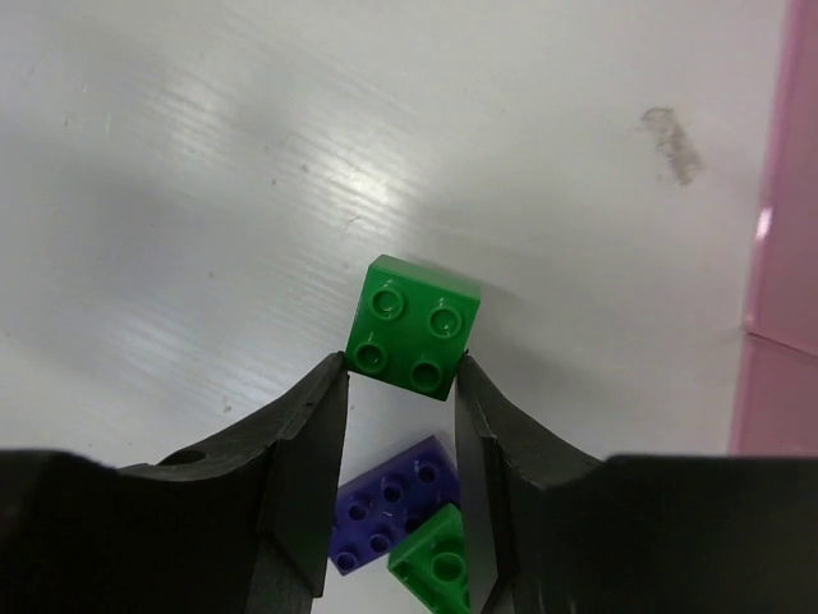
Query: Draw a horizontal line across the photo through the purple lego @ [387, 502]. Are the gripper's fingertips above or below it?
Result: In the photo, the gripper's fingertips are above the purple lego @ [387, 502].
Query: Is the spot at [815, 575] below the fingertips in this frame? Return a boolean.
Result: True.
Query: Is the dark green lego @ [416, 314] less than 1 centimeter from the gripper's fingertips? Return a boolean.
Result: false
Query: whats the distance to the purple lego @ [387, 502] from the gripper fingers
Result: Distance is 7.4 centimeters.
